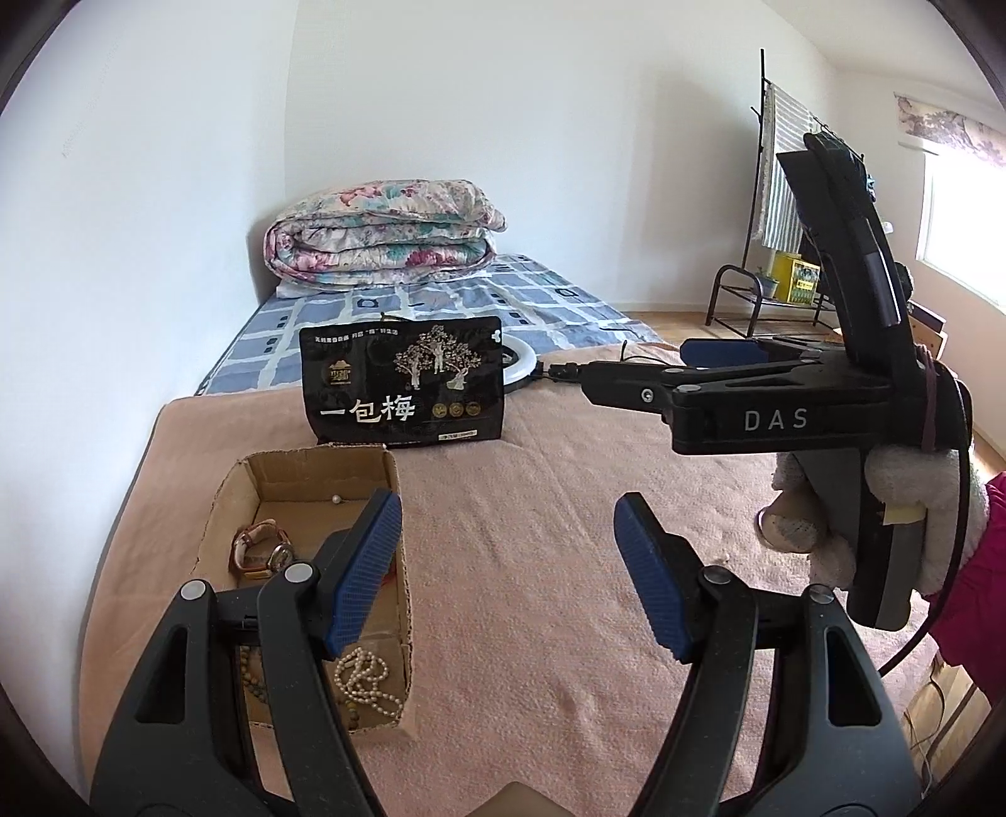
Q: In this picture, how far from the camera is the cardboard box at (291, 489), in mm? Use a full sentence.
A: The estimated depth of the cardboard box at (291, 489) from the camera is 352 millimeters.
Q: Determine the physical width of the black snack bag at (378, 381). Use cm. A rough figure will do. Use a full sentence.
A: The black snack bag at (378, 381) is approximately 14 centimeters in width.
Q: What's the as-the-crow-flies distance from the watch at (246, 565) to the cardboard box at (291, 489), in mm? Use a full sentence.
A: Measured point to point, the watch at (246, 565) and the cardboard box at (291, 489) are 100 millimeters apart.
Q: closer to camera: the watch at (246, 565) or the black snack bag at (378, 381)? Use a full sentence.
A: Of the watch at (246, 565) and the black snack bag at (378, 381), nearest the camera position is the watch.
